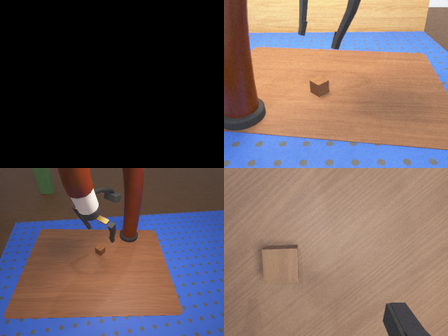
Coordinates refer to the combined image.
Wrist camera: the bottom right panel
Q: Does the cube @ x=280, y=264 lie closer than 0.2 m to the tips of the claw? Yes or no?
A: Yes
